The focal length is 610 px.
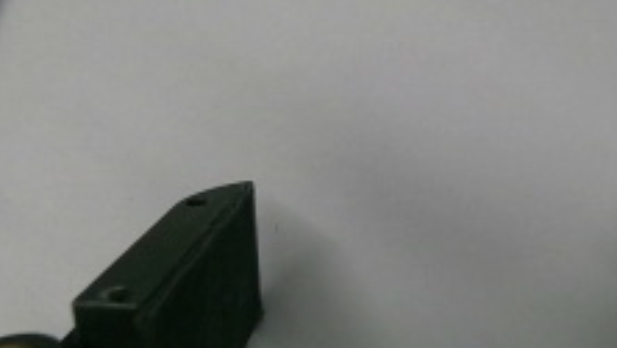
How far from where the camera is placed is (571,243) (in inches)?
3.97

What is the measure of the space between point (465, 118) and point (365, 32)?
2.8cm

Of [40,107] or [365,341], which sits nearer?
[365,341]

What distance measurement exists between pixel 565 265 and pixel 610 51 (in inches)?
1.96

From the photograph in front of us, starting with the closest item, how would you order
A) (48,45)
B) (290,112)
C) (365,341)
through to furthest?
1. (365,341)
2. (290,112)
3. (48,45)

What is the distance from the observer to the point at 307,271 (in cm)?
10.6

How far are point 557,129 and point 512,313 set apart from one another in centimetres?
3.9

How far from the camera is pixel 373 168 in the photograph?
11.5 centimetres

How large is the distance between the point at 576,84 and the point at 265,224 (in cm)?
6.7

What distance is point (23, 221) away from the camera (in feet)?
0.353

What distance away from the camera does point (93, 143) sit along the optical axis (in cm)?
11.4

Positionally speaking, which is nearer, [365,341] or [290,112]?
[365,341]

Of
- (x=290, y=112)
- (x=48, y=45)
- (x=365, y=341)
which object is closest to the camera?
(x=365, y=341)

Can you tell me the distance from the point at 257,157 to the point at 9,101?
0.057 meters

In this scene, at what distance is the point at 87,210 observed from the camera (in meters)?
0.107

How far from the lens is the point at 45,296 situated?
10.0 centimetres

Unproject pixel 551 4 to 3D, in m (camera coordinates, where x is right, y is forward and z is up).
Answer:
(0.055, 0.129, 0.038)

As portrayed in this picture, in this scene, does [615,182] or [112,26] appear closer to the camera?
[615,182]

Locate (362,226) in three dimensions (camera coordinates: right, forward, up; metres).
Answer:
(0.010, 0.109, -0.010)

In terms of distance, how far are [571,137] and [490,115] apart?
0.016 metres

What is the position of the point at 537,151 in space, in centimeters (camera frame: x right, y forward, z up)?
(4.4, 11.1, 0.4)

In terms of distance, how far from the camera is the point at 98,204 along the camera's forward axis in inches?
4.22

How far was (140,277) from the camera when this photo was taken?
0.066 meters
